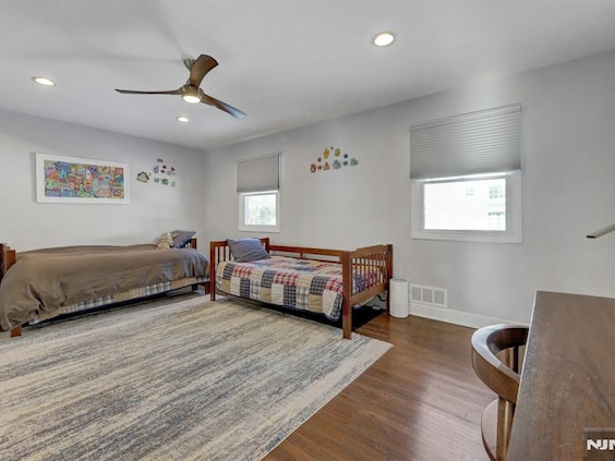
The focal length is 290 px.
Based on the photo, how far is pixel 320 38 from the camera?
82.8 inches

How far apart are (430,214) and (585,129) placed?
4.39 ft

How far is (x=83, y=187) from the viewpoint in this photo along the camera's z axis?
3.99 metres

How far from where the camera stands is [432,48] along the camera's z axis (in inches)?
87.8

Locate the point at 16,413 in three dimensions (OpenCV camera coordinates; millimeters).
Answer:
(-1580, 996, 1586)

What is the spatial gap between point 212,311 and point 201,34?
2.61 m

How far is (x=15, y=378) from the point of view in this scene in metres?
1.91

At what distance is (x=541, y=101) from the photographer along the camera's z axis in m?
2.52

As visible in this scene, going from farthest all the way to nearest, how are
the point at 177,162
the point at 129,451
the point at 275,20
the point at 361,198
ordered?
the point at 177,162 > the point at 361,198 > the point at 275,20 > the point at 129,451

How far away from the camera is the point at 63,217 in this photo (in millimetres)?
3839

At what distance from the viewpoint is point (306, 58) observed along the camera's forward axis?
7.74ft

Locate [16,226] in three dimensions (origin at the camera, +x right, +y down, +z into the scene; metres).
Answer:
(-3.50, -0.05, 3.52)

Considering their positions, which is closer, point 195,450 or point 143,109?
point 195,450

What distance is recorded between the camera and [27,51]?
224 centimetres

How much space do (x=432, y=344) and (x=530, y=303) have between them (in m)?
0.97

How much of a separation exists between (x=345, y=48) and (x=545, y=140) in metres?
1.84

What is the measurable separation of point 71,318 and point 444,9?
419cm

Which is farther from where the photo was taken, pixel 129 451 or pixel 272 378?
pixel 272 378

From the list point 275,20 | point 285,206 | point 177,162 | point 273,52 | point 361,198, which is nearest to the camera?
point 275,20

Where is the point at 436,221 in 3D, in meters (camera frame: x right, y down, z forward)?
(1.34, -0.09, 3.08)

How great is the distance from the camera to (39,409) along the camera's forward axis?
1623 mm

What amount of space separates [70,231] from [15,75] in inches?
77.9

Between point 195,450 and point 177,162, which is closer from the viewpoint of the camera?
point 195,450
